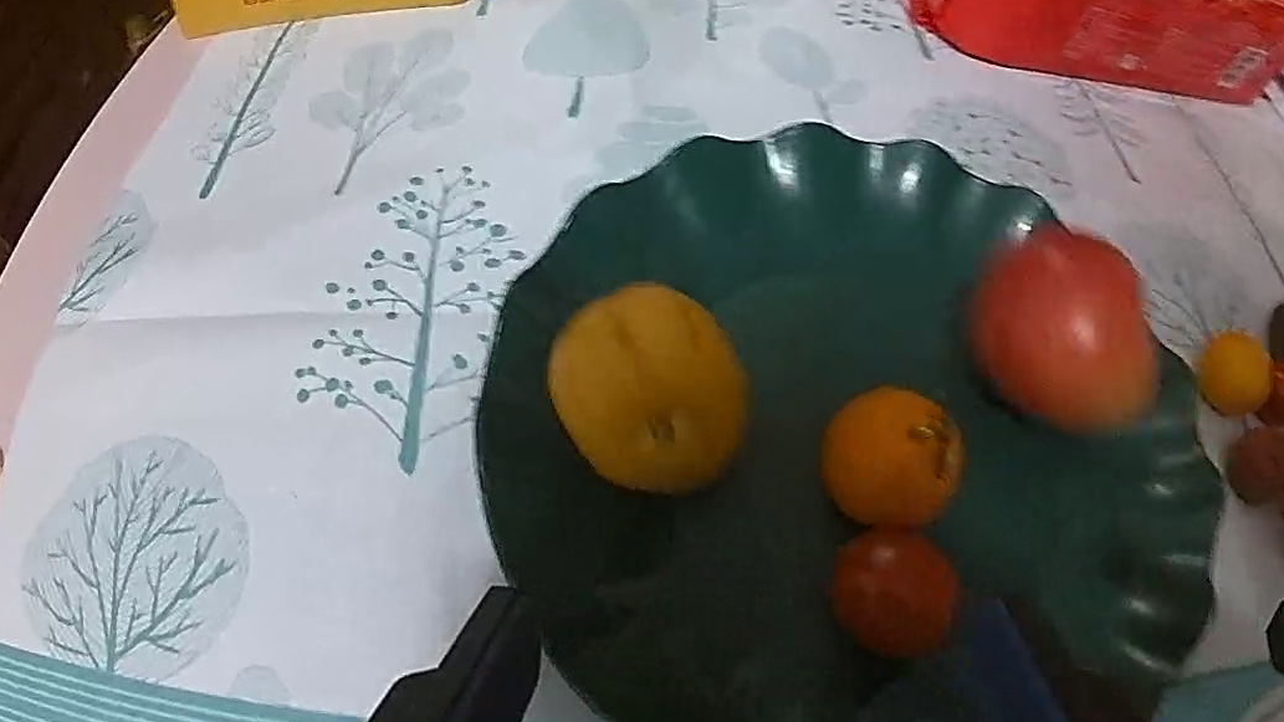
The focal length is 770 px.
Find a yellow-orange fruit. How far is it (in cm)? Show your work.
Pixel: (649, 387)
Edges: (603, 297), (698, 489)
Size in the image = sqrt((698 - 603)^2 + (489 - 297)^2) = 214 px
True size: about 5.7 cm
Distance from the camera = focal length * true size / size in the image = 770 * 5.7 / 214 = 20.5 cm
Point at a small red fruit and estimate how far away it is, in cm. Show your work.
Pixel: (894, 594)
Edges: (830, 594), (960, 594)
Size in the image = 960 - 830 = 130 px
True size: about 3.5 cm
Distance from the camera = focal length * true size / size in the image = 770 * 3.5 / 130 = 20.7 cm
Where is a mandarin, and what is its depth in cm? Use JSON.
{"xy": [891, 457], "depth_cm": 20.1}
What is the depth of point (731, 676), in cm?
19.3
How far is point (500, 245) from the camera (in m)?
0.27
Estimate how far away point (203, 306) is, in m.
0.23
